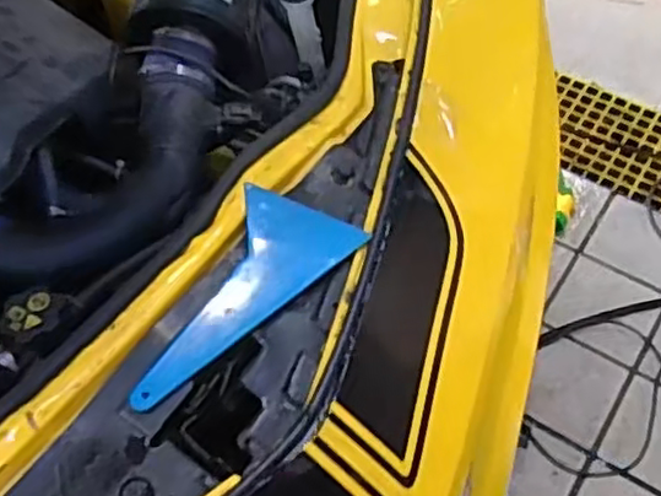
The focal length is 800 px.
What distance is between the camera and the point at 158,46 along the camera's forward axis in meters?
0.976

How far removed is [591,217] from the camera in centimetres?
189.7

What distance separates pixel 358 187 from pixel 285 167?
8.3 cm

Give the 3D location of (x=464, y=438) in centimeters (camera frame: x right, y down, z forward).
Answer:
(13.4, 19.1, 80.2)

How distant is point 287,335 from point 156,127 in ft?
1.035

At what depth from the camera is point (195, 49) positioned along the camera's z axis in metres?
0.980

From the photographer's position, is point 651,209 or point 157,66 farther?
point 651,209

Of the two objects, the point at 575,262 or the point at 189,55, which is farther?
the point at 575,262

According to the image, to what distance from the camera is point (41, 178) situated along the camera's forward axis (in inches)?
35.22

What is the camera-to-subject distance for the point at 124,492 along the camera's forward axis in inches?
26.77

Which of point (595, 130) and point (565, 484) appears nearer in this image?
point (565, 484)

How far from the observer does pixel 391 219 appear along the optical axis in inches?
32.43

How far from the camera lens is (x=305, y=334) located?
2.515 feet

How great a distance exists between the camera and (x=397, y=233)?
32.24 inches

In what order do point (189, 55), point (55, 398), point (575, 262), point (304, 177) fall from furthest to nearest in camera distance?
1. point (575, 262)
2. point (189, 55)
3. point (304, 177)
4. point (55, 398)

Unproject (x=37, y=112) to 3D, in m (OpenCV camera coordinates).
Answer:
(-0.320, -0.148, 0.874)

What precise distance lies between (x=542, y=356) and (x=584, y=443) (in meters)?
0.198

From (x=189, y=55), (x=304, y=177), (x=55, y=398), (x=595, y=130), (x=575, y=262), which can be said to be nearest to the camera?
(x=55, y=398)

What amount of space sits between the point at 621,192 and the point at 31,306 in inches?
61.44

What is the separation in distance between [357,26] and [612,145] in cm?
122.5

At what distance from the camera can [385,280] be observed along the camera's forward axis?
796 mm

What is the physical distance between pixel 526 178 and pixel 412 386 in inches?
13.35

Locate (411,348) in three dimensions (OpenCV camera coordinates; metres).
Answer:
(0.079, 0.097, 0.781)
